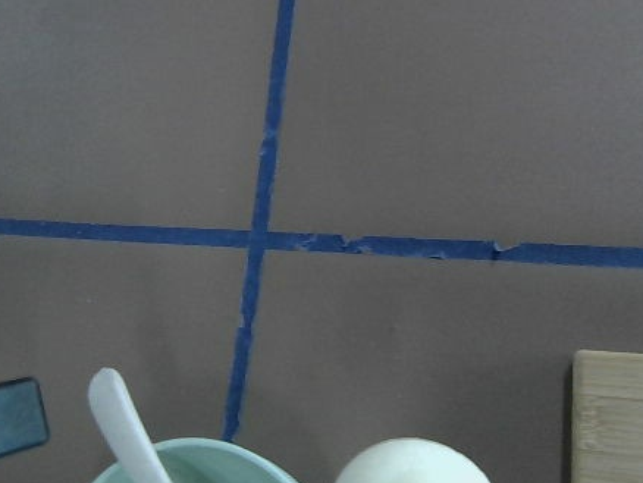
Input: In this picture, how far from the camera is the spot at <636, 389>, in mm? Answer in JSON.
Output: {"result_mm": 284}
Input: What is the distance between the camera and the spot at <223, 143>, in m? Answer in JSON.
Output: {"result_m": 0.395}
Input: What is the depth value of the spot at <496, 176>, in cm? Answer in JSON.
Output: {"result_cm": 34.1}
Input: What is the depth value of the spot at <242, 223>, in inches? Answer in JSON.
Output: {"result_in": 14.9}
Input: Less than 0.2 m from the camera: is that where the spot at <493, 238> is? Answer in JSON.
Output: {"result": false}
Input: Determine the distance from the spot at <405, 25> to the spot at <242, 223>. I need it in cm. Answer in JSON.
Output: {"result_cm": 14.3}
